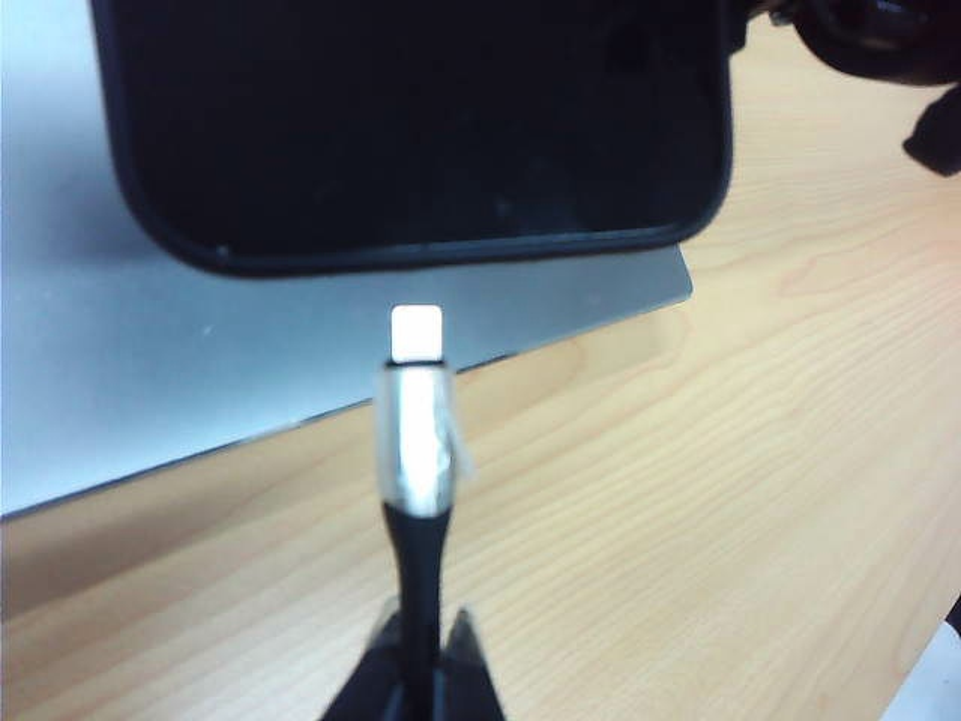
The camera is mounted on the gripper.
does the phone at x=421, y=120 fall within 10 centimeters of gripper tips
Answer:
Yes
